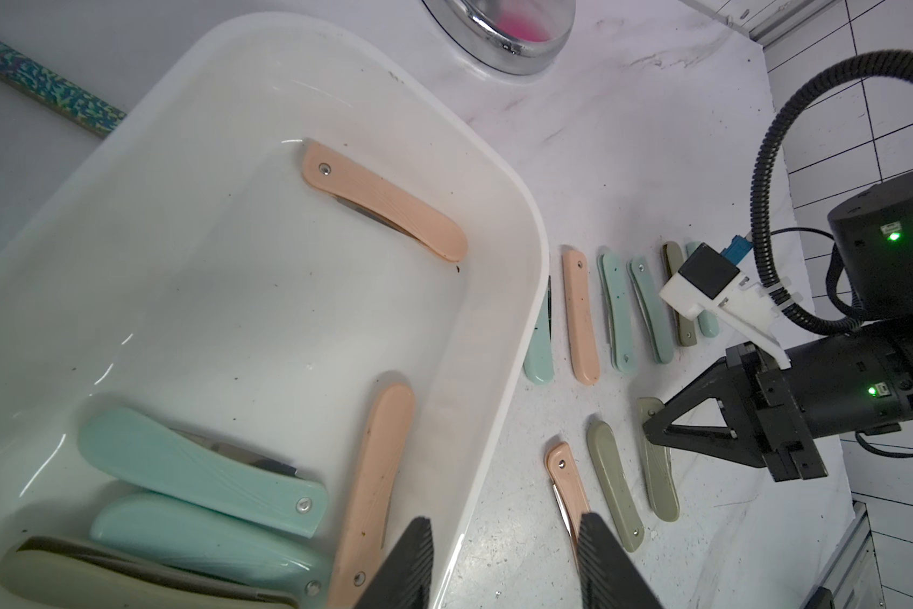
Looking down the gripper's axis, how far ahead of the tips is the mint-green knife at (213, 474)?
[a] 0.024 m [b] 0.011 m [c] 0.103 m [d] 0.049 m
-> [d]
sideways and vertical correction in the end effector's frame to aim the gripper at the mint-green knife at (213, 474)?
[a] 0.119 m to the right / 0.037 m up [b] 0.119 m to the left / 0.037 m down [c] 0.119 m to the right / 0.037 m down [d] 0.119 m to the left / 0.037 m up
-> [b]
